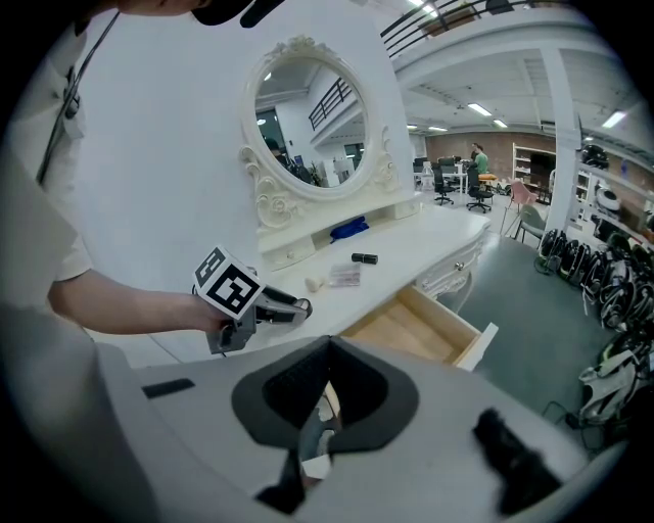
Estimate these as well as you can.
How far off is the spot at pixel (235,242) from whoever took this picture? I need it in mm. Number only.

519

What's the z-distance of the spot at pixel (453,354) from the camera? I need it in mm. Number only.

266

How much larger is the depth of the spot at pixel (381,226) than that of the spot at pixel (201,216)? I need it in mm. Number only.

185

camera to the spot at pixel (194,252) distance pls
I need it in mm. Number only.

457

